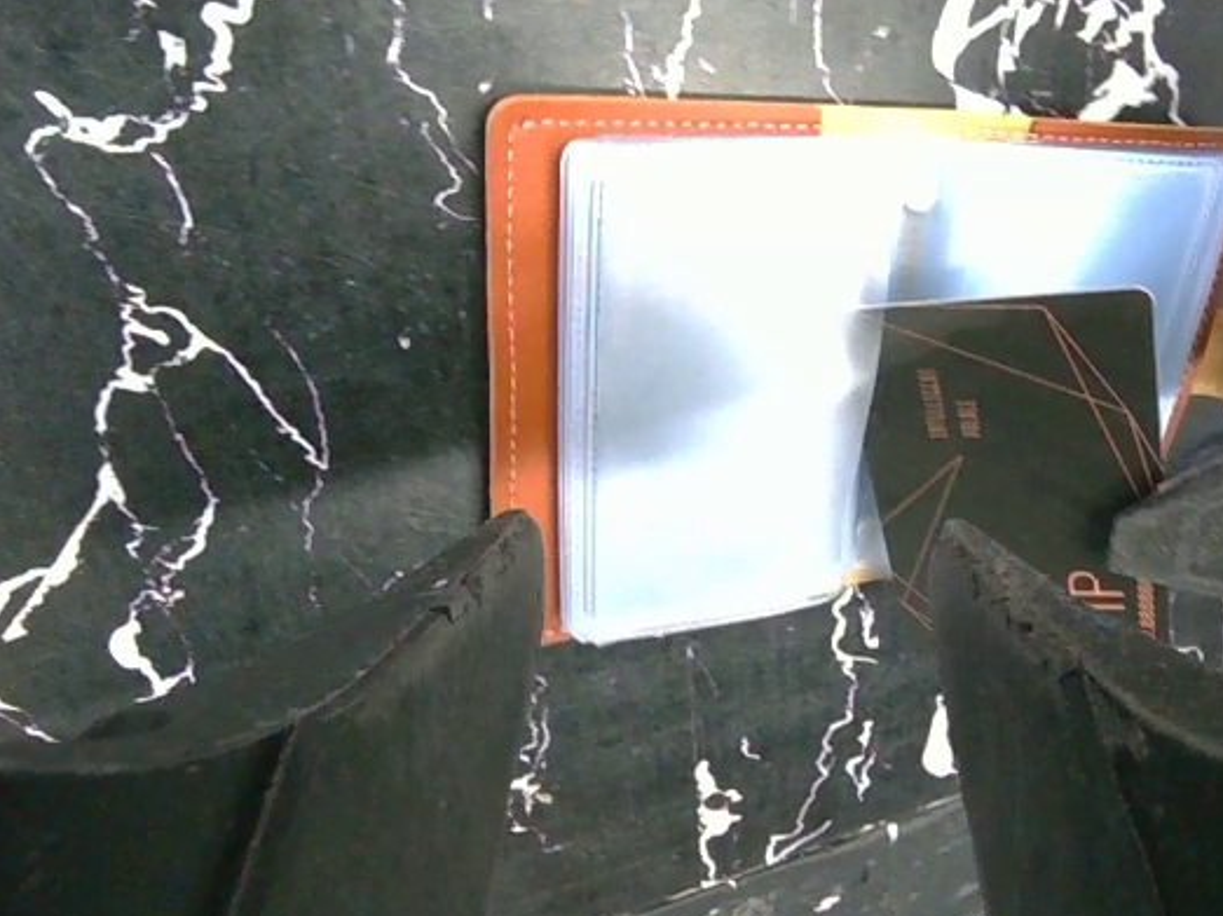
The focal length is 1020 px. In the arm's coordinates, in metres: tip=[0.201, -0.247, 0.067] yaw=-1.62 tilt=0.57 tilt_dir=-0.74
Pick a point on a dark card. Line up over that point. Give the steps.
Dark card: at (1010, 446)
Where the gripper would land: (634, 402)
Offset right in the image ≈ 0.060 m
Offset up in the image ≈ -0.004 m
Image right, in the arm's axes = (cos(yaw), sin(yaw)) = (cos(-1.62), sin(-1.62)) = (-0.049, -0.999)
Image up, in the arm's axes = (-sin(yaw), cos(yaw)) = (0.999, -0.049)
Move = offset right × image right + offset up × image up = 0.060 × (-0.049, -0.999) + (-0.004) × (0.999, -0.049) = (-0.007, -0.060) m
Target = tip + move = (0.201, -0.247) + (-0.007, -0.060) = (0.194, -0.307) m
Length of the move = √((-0.007)² + (-0.060)²) = 0.060 m
Lined up already (within 0.02 m)? 0.060 ≥ 0.02, so no
